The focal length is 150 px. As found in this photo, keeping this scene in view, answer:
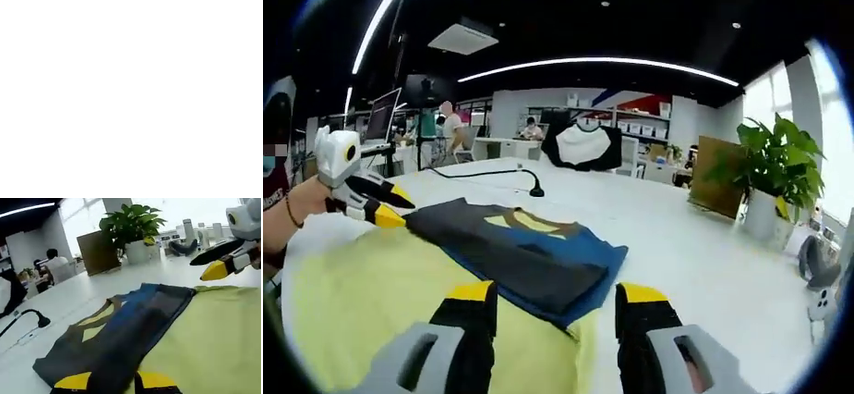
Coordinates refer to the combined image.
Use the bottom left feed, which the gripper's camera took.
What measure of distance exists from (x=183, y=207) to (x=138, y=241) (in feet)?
5.748

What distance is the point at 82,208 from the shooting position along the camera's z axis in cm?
303.9

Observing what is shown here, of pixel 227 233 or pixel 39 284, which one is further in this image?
pixel 39 284

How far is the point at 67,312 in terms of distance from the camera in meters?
0.394

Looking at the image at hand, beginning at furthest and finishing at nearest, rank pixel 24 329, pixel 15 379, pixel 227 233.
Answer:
pixel 227 233 > pixel 24 329 > pixel 15 379

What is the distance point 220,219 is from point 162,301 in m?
2.204

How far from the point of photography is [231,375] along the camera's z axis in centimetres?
11.2

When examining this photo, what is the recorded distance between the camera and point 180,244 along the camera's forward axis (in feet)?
2.698

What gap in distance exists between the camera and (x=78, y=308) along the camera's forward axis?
404 millimetres

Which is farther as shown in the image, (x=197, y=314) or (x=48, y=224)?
(x=48, y=224)

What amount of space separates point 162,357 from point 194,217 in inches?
92.94

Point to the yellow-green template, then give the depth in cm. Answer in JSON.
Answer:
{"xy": [225, 351], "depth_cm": 14.4}

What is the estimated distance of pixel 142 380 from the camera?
90 mm

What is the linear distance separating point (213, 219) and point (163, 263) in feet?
5.918

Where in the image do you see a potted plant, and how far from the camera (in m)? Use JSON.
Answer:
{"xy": [133, 223], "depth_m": 0.763}

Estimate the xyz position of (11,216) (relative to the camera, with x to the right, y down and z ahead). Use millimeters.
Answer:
(-3228, -2350, 2732)

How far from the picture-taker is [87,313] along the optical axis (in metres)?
0.350

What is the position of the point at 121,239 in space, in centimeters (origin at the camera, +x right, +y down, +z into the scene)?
(-4.5, -31.8, 80.4)

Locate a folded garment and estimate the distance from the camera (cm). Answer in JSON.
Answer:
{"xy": [118, 323], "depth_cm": 26.2}

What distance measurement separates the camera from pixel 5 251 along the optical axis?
3.309 m
